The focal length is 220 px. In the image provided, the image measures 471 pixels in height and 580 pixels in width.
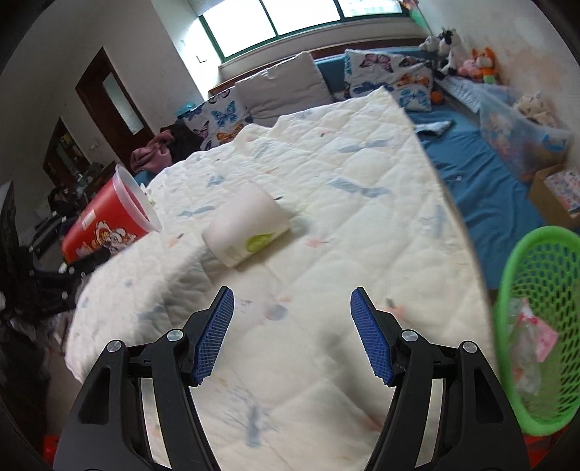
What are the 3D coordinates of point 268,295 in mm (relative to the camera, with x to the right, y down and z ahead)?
(-23, 62, 220)

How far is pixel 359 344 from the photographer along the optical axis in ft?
0.520

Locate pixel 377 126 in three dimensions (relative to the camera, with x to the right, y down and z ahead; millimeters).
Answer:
(157, -197, 356)

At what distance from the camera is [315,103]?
1.298 m

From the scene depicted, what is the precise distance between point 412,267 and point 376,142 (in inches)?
9.32

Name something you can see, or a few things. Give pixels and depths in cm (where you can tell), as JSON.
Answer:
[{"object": "white paper cup", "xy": [250, 230], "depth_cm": 23.4}, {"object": "quilt", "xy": [326, 203], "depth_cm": 27.7}, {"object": "green plastic basket", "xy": [508, 290]}]

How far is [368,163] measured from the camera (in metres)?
0.301

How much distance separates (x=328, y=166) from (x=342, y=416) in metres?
0.318

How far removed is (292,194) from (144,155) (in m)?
1.790

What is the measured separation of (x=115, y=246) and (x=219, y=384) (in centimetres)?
17.2

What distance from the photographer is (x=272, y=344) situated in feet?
0.600

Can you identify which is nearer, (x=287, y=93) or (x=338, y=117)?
(x=338, y=117)

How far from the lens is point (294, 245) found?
0.826 ft

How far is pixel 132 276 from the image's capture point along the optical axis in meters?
0.341

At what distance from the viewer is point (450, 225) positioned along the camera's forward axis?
18.9cm

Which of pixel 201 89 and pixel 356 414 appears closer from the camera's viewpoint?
pixel 356 414

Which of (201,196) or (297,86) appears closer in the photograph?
(201,196)

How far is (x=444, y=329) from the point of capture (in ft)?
0.444
